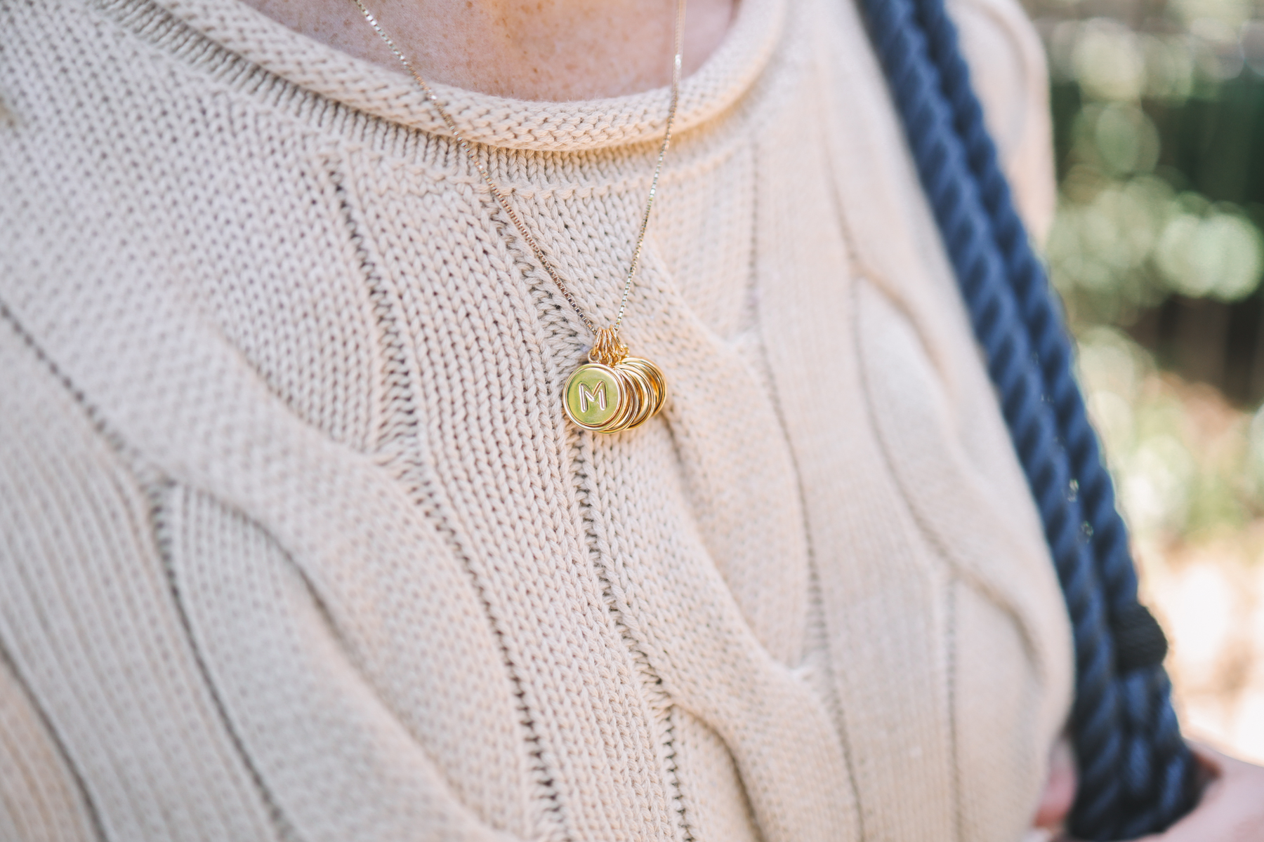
Operator: What distance separates the stacked gold disc charm at (613,388) from the camera, in cm? No need to be exact.
Robot: About 28 cm
Operator: How much jaw opening does the stacked gold disc charm at (613,388) require, in cm? No need to be exact.
Robot: About 2 cm
